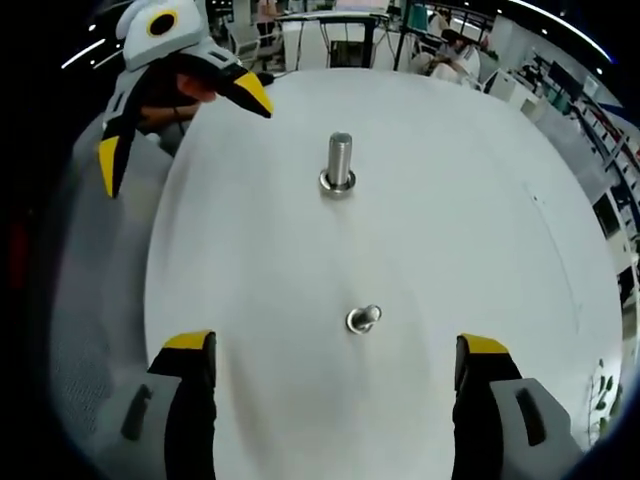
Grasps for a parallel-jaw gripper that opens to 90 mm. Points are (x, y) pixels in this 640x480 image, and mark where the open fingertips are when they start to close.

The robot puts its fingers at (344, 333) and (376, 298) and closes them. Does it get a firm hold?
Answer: Yes

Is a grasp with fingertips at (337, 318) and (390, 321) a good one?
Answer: Yes

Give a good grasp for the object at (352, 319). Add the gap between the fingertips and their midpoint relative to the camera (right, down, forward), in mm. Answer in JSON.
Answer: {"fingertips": [[349, 302], [373, 338]], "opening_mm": 34, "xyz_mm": [26, 58, 154]}

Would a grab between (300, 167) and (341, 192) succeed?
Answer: No

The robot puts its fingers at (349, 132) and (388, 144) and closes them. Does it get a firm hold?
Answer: No

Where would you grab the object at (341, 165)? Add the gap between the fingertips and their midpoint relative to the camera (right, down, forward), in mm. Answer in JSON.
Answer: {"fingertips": [[317, 163], [362, 165]], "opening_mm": 41, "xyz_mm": [11, -74, 185]}

